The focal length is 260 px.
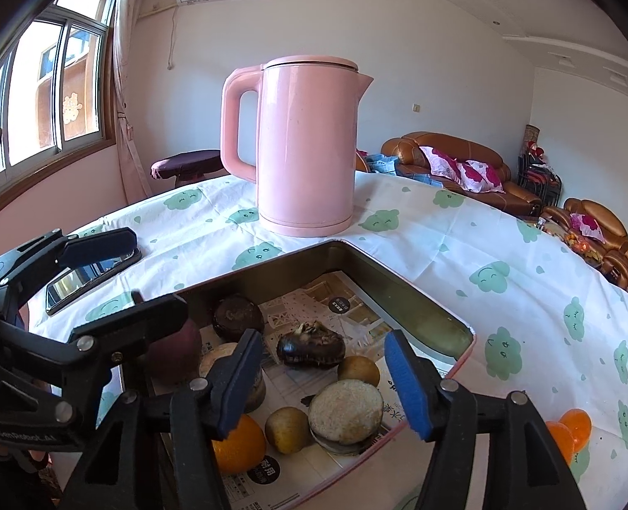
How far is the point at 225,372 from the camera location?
79 mm

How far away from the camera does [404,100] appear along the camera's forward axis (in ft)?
7.352

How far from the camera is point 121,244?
135 mm

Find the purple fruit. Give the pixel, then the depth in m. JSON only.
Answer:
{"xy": [174, 352], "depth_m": 0.130}

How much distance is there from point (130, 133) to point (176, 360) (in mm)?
2298

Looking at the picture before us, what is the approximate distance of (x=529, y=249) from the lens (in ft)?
0.827

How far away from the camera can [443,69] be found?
208.5cm

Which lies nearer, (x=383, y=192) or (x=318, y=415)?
(x=318, y=415)

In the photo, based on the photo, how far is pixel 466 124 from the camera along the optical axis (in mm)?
2505

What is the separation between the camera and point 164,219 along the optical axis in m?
0.338

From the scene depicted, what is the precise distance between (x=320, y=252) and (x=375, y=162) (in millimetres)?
1255

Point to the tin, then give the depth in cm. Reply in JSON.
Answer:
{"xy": [423, 310], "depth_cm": 16.9}

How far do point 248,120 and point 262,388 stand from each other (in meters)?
2.281

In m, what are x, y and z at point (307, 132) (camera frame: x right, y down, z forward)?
(-0.009, -0.141, 0.267)

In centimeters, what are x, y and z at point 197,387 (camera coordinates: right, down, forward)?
(-3.8, 4.3, 6.9)

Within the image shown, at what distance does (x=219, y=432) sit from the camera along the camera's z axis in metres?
0.056

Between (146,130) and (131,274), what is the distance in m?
2.313

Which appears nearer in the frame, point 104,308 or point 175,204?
point 104,308

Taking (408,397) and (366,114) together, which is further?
(366,114)

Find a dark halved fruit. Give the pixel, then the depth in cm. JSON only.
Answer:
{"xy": [311, 348], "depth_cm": 14.8}
